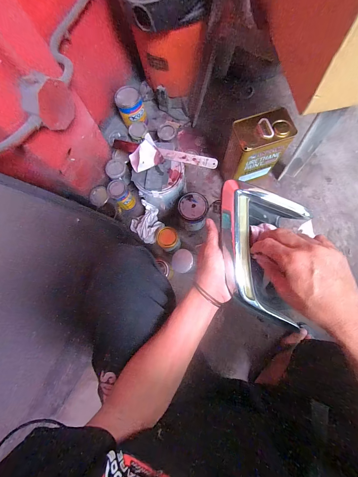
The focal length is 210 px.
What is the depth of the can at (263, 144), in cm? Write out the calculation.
Endpoints: (285, 109), (224, 179)
True size: about 31.4 cm
Size in pixels = sqrt((285 - 224)^2 + (179 - 109)^2) = 93 px
Distance from the camera = focal length * true size / size in pixels = 210 * 31.4 / 93 = 70.9 cm
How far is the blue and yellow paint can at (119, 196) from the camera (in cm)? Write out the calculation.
Endpoints: (110, 182), (132, 208)
True size: about 13.0 cm
Size in pixels = sqrt((132 - 110)^2 + (208 - 182)^2) = 34 px
Distance from the camera = focal length * true size / size in pixels = 210 * 13.0 / 34 = 80.3 cm
